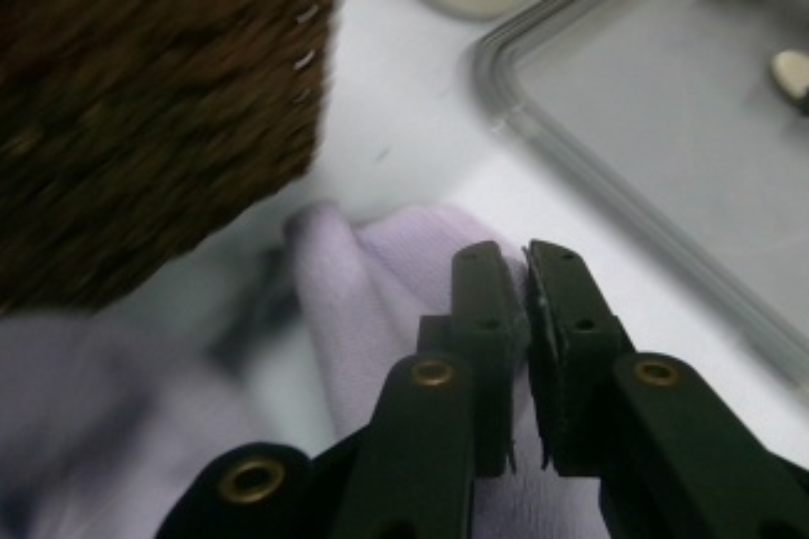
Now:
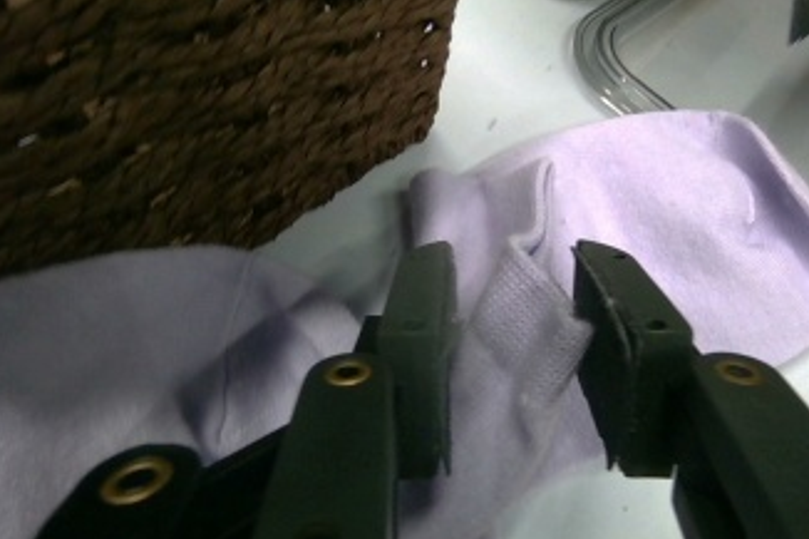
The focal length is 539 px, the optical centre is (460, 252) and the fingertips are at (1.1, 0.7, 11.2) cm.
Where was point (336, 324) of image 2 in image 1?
[208, 392]
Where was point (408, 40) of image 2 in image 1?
[280, 76]
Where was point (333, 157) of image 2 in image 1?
[196, 203]
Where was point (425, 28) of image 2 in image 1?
[297, 63]
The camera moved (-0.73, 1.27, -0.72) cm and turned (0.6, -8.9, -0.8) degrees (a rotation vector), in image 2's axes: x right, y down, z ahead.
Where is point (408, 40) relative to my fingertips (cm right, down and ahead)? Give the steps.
Match in image 1: (280, 76)
Lens distortion: small
Corrected for the turn = (280, 76) rotated by (-0.6, 8.9, 0.8) degrees = (372, 87)
Parallax in y = 87 - 40 = 47 px
Pixels from centre = 87 - 252 = -165 px
Depth = (focal length · move down - pixels from centre · move ahead) / parallax = (539 · 1.27 - (-165) · (-0.72)) / 47 = (684.53 - 118.8) / 47 = 565.73 / 47 = 12.0 cm
Right of the camera = (x - centre x) · depth / focal length = (408 - 460) · 12.0 / 539 = -1.2 cm
Down from the camera = (y - centre y) · depth / focal length = (40 - 252) · 12.0 / 539 = -4.7 cm
Offset = (right, down, depth) - fingertips = (-1.2, -4.7, 12.0) - (1.1, 0.7, 11.2) = (-2.3, -5.4, 0.8) cm
Would closing now pinch that exact spot? no
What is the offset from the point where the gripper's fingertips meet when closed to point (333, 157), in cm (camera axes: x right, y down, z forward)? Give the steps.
Match in image 1: (196, 203)
Lens distortion: small
Corrected for the turn = (196, 203) rotated by (-0.6, 8.9, 0.8) degrees = (294, 209)
Parallax in y = 209 - 157 = 52 px
Pixels from centre = 209 - 252 = -43 px
Depth = (focal length · move down - pixels from centre · move ahead) / parallax = (539 · 1.27 - (-43) · (-0.72)) / 52 = (684.53 - 30.96) / 52 = 653.57 / 52 = 12.6 cm
Right of the camera = (x - centre x) · depth / focal length = (333 - 460) · 12.6 / 539 = -3.0 cm
Down from the camera = (y - centre y) · depth / focal length = (157 - 252) · 12.6 / 539 = -2.2 cm
Offset = (right, down, depth) - fingertips = (-3.0, -2.2, 12.6) - (1.1, 0.7, 11.2) = (-4.1, -2.9, 1.4) cm
Would closing now pinch that exact spot? no
